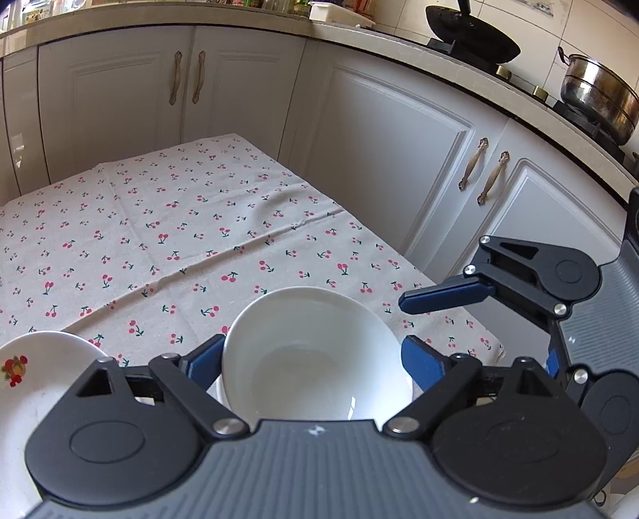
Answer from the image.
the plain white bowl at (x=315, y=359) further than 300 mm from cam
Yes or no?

No

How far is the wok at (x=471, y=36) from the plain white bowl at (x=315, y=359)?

867 mm

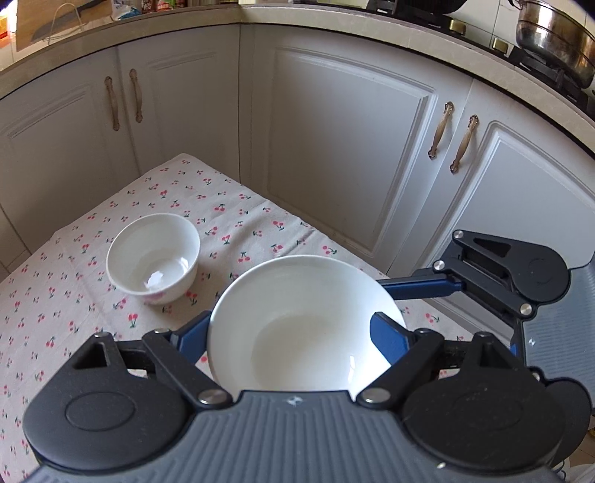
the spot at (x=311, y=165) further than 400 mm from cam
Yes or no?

Yes

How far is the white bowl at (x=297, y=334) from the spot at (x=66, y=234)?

395 mm

